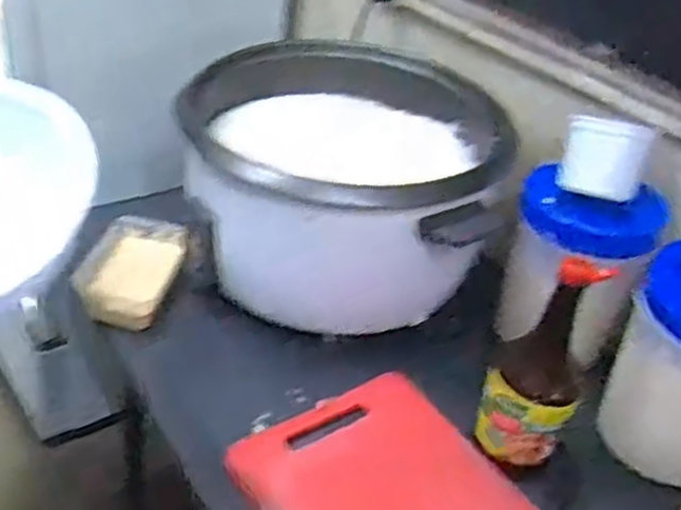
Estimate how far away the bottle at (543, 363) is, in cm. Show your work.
Endpoints: (570, 256), (510, 468)
Actual size ≈ 23.8 cm
Size in pixels = √((570 − 510)² + (468 − 256)²) = 220 px
Focal length ≈ 790 px
Depth = focal length × actual size / size in pixels = 790 × 23.8 / 220 = 85.5 cm
